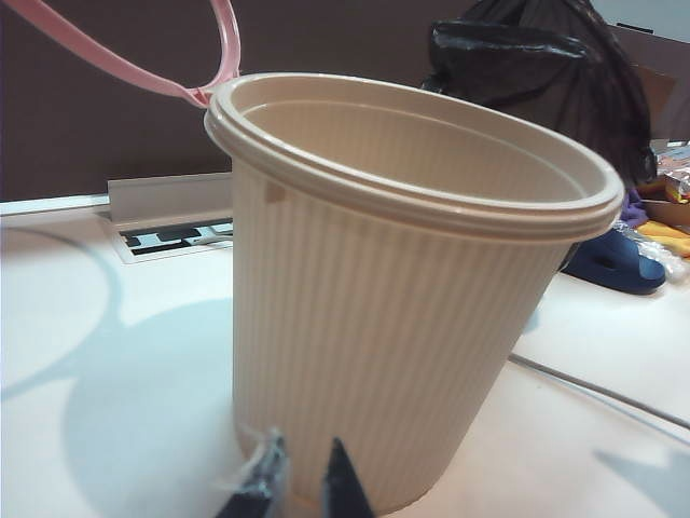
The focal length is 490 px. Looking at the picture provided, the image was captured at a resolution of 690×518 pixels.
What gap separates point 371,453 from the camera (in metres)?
0.311

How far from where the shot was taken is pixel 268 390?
0.316 meters

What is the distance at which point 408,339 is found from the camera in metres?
0.254

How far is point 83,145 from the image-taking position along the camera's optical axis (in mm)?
607

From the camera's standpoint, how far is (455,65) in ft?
1.553

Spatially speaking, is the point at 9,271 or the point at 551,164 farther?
the point at 9,271

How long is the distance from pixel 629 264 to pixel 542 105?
0.424m

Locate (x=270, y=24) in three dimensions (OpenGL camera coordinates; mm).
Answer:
(-114, 321, -668)

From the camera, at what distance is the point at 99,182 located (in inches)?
25.24

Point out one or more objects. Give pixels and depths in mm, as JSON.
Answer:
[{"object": "can", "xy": [377, 291], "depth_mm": 240}, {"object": "dark blue slipper", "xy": [615, 264], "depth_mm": 743}, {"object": "slotted strip", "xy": [174, 239], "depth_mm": 632}]

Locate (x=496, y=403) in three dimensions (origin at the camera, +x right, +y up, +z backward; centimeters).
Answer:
(14.0, -14.0, -48.2)

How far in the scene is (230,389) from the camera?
43.4cm

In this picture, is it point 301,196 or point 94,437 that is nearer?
point 301,196

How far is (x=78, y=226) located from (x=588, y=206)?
0.598 m

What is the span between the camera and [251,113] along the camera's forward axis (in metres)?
0.324

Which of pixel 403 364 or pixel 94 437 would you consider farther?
pixel 94 437

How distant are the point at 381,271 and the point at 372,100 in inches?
8.53

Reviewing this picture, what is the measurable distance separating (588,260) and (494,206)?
62.4 centimetres
